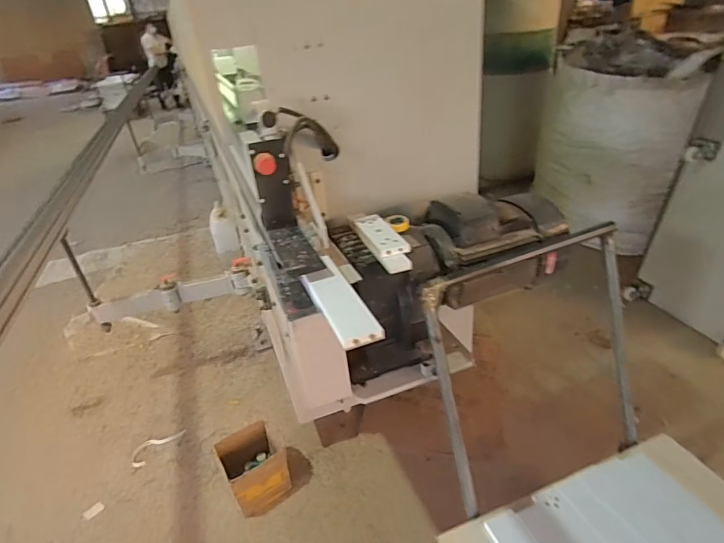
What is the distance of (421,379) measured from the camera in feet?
3.79

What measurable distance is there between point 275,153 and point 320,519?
1150 millimetres

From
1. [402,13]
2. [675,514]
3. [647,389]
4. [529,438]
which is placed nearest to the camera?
[675,514]

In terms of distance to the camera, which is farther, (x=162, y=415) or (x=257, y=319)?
(x=257, y=319)

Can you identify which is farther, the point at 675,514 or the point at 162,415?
the point at 162,415

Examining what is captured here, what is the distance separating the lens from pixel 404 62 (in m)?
1.30

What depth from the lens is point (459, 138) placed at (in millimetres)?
1345

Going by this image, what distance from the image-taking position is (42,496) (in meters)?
1.65

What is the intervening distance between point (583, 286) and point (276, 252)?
1753 millimetres

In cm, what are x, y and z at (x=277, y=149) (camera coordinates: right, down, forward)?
(-19.1, -27.5, 102.1)

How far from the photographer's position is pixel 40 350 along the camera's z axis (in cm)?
236.3

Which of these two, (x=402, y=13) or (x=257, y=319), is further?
(x=257, y=319)

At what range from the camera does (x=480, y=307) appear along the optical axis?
2.19m

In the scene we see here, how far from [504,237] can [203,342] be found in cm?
171.4

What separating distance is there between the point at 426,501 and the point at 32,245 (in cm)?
154.8

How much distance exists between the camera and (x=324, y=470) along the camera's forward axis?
5.248 feet

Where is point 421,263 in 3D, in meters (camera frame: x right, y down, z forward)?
(0.143, -0.020, 1.074)

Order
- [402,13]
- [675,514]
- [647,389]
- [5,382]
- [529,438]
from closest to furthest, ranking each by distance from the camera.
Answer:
[675,514], [402,13], [529,438], [647,389], [5,382]

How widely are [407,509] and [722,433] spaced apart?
1.25 m

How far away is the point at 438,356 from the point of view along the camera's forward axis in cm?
105.0

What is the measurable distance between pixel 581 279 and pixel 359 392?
154.7 centimetres

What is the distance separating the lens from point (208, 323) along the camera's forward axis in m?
2.46

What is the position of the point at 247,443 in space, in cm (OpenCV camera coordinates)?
(-40.1, 60.4, 158.5)
